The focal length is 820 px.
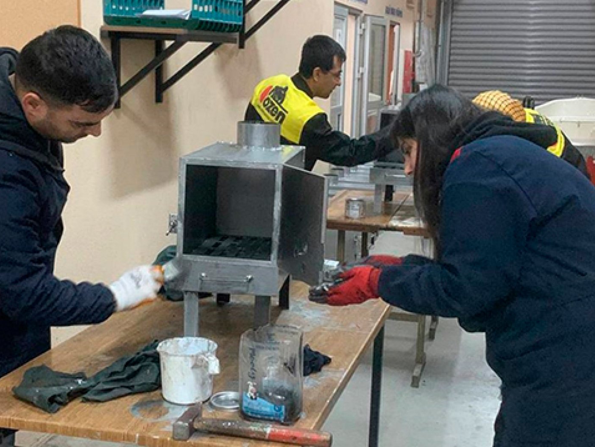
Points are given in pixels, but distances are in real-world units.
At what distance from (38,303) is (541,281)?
875 millimetres

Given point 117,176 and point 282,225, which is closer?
point 282,225

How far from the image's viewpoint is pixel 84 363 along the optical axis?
1.67m

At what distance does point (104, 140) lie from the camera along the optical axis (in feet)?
9.00

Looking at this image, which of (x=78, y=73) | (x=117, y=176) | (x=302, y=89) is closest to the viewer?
(x=78, y=73)

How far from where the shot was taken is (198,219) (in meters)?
1.78

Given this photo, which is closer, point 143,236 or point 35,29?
point 35,29

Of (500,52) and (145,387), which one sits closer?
(145,387)

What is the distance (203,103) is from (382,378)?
1.44 metres

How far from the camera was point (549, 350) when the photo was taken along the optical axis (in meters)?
1.45

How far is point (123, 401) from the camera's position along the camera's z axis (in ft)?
4.91

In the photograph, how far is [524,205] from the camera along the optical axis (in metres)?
1.39

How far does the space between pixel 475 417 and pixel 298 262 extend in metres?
1.75

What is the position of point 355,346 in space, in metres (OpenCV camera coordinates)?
(0.13, 0.27, 1.83)

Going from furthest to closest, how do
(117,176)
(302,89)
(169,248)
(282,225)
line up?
(302,89) → (117,176) → (169,248) → (282,225)

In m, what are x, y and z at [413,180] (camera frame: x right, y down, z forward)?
(0.22, -0.08, 1.60)

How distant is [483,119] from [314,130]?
1.74 meters

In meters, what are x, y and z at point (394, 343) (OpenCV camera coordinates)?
(0.47, 0.58, 4.00)

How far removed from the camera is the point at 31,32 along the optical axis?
2.31m

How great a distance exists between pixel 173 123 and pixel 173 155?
0.13 m

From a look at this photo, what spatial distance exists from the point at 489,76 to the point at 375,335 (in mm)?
9723

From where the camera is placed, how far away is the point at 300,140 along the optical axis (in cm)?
326

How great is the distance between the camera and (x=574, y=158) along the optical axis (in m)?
3.16
